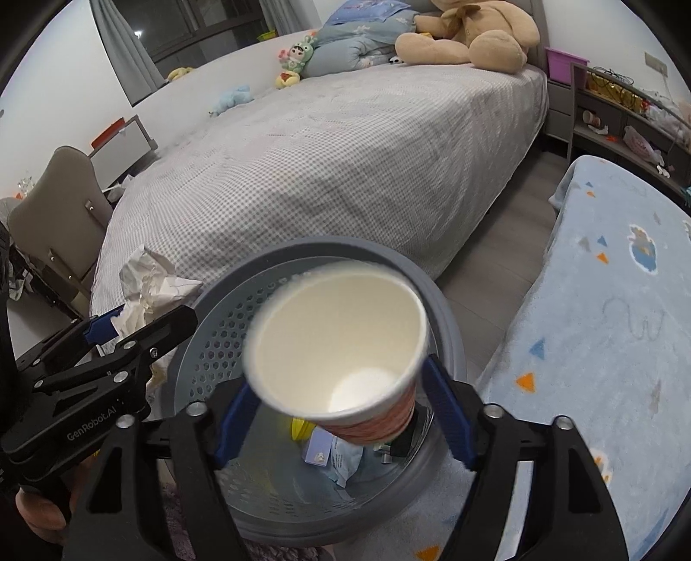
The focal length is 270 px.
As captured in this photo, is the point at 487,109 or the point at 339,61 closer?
the point at 487,109

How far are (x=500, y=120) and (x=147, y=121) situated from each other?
163.4 centimetres

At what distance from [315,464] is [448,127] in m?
0.609

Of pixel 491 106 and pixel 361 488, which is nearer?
pixel 361 488

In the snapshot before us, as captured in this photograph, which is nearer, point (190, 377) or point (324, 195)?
point (190, 377)

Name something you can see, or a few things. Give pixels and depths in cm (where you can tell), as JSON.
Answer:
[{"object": "grey basket", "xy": [445, 313], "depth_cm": 16.7}, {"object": "blue rug", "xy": [605, 345]}, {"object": "paper cup", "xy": [341, 350]}]

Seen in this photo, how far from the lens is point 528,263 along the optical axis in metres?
0.675

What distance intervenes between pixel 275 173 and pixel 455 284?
578 mm

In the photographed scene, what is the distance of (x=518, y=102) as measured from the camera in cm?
56.9

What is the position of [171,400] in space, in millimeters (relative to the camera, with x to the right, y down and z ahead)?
(-162, 103, 191)

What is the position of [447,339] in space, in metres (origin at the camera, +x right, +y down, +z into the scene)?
(0.062, 0.031, 0.154)

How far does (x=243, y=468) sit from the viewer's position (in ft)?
0.712

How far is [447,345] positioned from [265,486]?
9.06 inches

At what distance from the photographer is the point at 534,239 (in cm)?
71.7

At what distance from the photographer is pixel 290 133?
370mm

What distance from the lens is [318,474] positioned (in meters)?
0.314

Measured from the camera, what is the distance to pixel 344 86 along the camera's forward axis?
60.3 cm

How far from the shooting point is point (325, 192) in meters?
0.315
